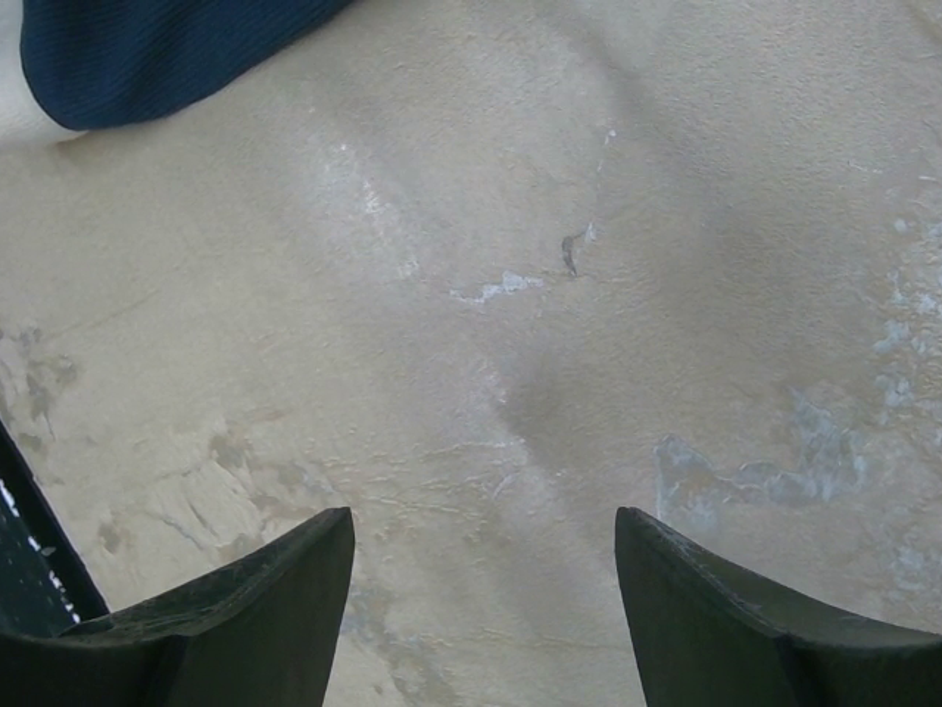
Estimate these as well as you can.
Work out how far the gripper fingertips are from the navy fabric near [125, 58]. In metres, please. Number only.
=> 0.192
